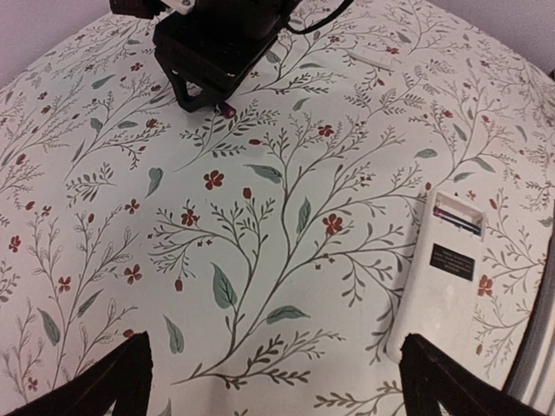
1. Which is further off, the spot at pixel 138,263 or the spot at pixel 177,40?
the spot at pixel 138,263
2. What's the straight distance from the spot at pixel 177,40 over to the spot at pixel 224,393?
approx. 21.9cm
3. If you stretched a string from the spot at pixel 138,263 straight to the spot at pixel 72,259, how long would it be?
approx. 6.1cm
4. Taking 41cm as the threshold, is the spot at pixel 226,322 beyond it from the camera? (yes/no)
no
